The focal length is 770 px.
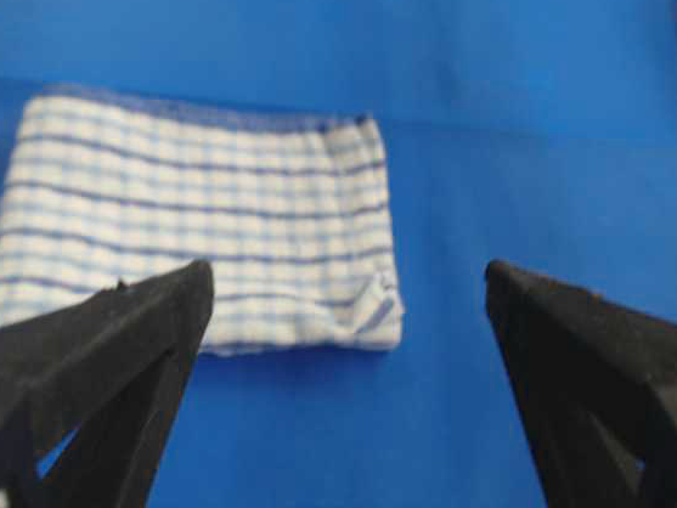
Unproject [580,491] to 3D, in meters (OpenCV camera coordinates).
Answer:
(0.038, 0.038, 0.122)

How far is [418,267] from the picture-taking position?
37.3 cm

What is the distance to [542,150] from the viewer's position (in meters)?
0.432

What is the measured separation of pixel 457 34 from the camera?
478 millimetres

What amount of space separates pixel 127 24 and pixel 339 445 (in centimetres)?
27.0

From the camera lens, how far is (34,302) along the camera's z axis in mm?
312

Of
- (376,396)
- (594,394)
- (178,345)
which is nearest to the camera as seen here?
(594,394)

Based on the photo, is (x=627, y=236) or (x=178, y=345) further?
(x=627, y=236)

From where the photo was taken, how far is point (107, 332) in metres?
0.113

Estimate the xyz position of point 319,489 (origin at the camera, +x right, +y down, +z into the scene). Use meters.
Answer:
(-0.008, 0.093, 0.305)

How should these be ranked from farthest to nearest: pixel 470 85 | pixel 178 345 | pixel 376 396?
pixel 470 85 → pixel 376 396 → pixel 178 345

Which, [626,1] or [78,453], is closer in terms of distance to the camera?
[78,453]

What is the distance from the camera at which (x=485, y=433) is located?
12.89 inches

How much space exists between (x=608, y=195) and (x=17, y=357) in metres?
0.373

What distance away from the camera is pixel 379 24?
18.61 inches

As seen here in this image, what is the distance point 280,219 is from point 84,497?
255mm

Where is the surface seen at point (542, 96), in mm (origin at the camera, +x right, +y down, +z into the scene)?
(121, -93, 457)

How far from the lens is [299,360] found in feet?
1.106

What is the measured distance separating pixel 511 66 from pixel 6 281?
0.312 meters

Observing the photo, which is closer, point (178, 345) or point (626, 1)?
point (178, 345)

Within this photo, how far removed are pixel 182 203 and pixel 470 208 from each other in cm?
14.6

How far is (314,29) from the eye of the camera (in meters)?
0.461

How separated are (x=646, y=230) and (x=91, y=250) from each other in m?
0.280
